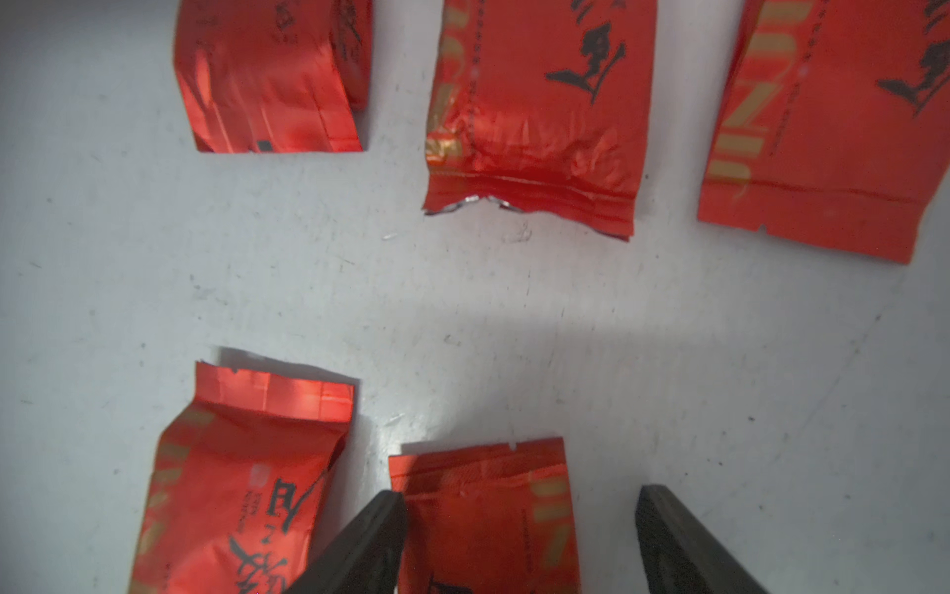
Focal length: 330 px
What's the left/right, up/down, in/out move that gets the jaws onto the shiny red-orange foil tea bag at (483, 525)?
0.2 cm to the left, 0.0 cm down, 0.8 cm back

